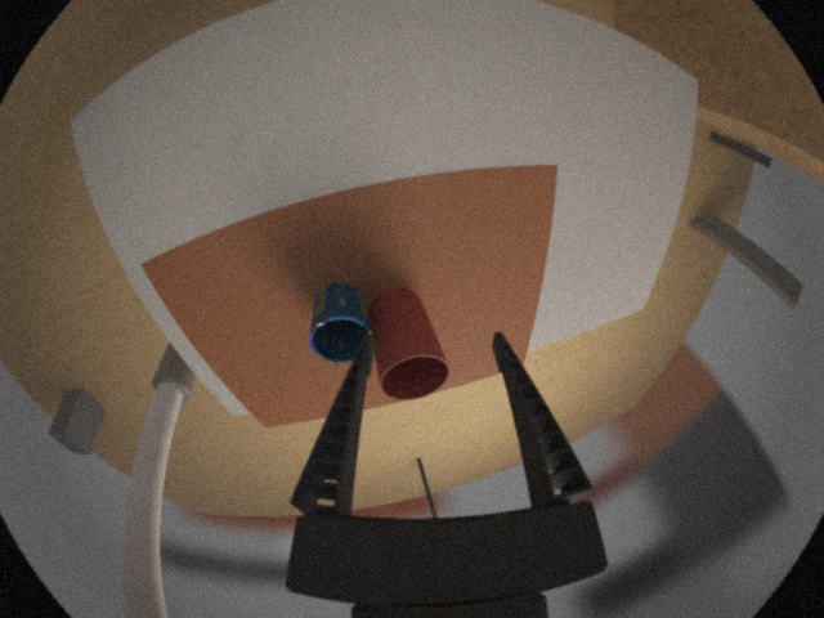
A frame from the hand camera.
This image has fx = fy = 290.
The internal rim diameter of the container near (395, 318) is 82 mm.
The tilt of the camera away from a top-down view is 40°.
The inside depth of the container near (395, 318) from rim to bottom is 128 mm.
